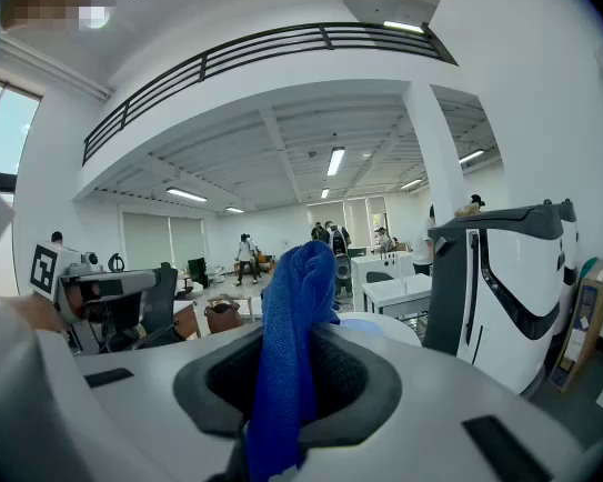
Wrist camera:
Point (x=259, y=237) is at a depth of 5.3 m.
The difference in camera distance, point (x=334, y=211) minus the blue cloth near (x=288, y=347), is 5.2 m.
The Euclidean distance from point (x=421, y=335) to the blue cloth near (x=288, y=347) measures 2.0 m.
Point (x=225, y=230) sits 5.3 m from the camera.
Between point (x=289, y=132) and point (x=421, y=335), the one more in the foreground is point (x=421, y=335).
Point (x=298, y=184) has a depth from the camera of 4.6 m.
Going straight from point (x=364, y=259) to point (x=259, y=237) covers 3.3 m.
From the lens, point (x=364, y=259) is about 3.8 m away.
